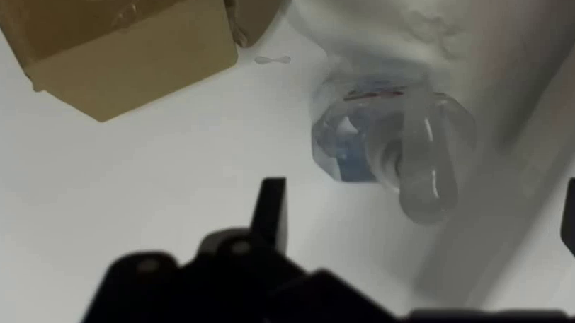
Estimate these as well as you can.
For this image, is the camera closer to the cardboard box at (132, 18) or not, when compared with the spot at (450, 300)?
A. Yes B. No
A
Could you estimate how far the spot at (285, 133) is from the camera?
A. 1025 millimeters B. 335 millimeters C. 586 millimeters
B
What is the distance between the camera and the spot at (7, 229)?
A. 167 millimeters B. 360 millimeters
B
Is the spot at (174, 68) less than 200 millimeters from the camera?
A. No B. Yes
A
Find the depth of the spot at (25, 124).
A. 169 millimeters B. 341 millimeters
B
